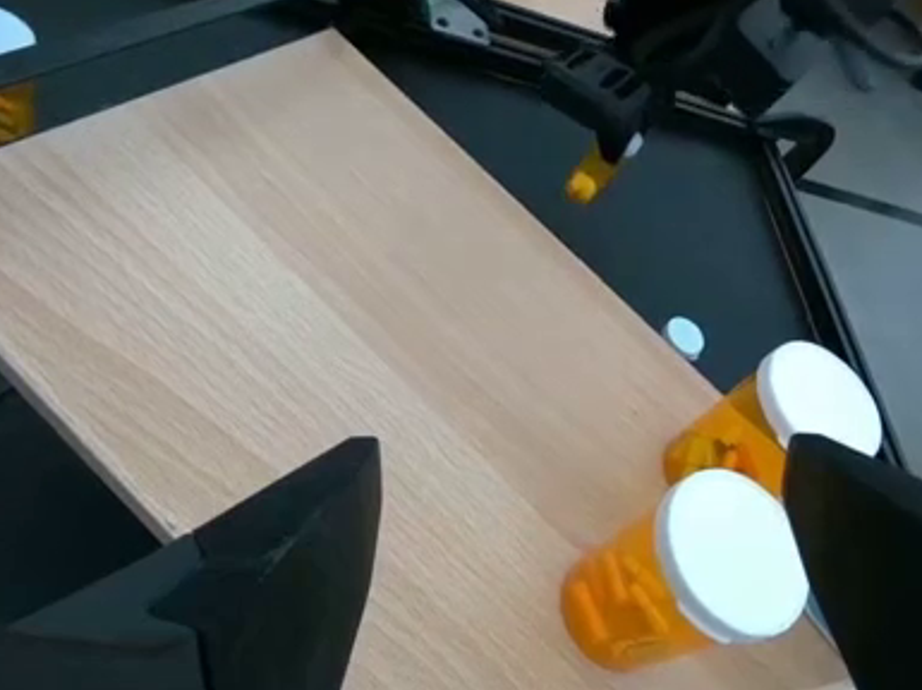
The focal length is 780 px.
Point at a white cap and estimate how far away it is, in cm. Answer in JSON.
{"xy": [729, 557], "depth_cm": 20.0}
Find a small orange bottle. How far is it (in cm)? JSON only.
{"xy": [690, 588], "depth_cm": 19.0}
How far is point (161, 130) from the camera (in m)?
0.277
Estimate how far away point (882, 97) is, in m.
3.064
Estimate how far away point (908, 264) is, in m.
2.449
